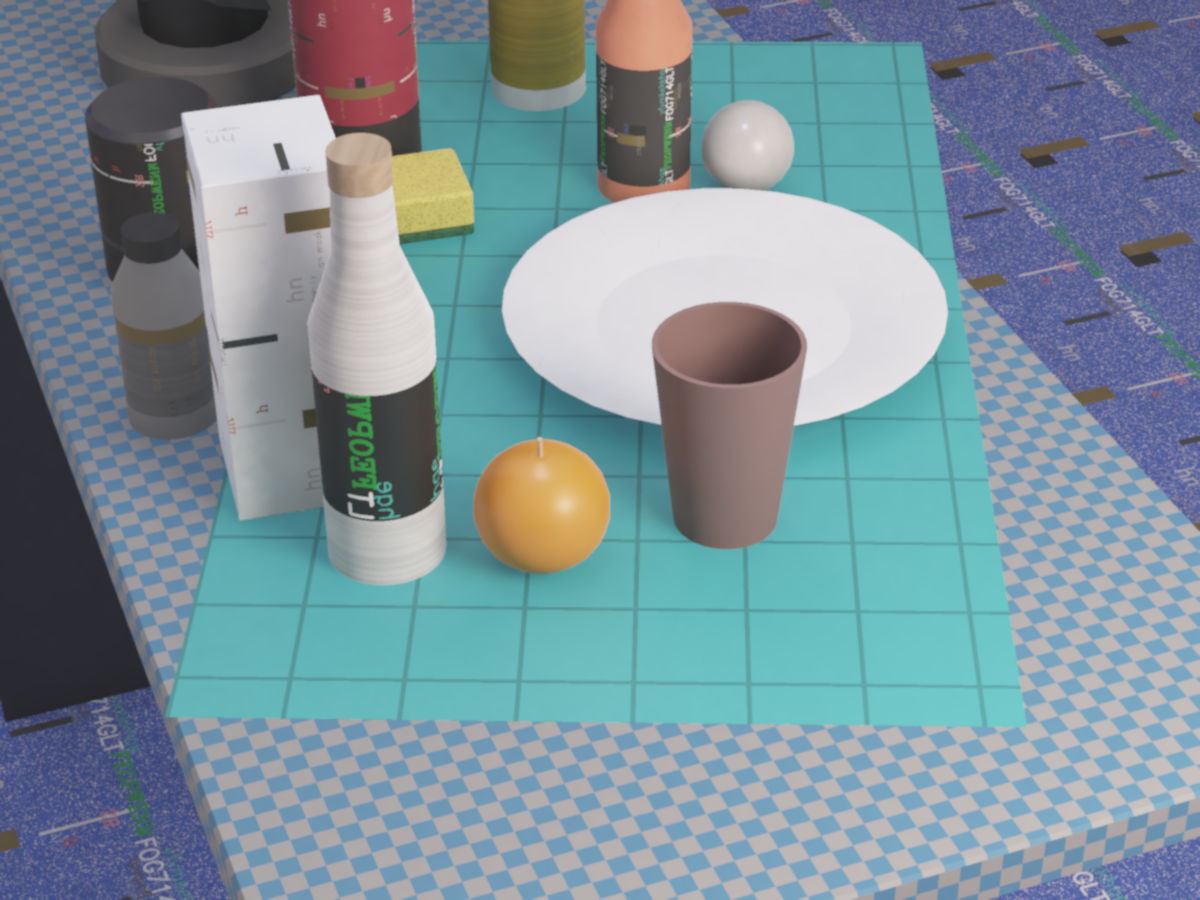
The bottle @ <162, 332> appears at a camera distance of 4.5 feet.
The z-distance from the camera to the box @ <262, 288> is 4.2 feet.
The cup @ <727, 423> appears at a camera distance of 4.1 feet.
Looking through the camera, the spot at pixel <1016, 223> is about 10.8 feet away.
Looking at the plate @ <719, 252> and the spot at pixel <987, 560>, the camera sits closer to the spot at pixel <987, 560>.
The camera's distance to the spot at pixel <482, 171> comes out to 5.3 feet.
Of the spot at pixel <38, 399> and the spot at pixel <847, 163>, the one with the larger depth is the spot at pixel <38, 399>.
Measured from the camera, the spot at pixel <478, 357> is 4.8 feet away.
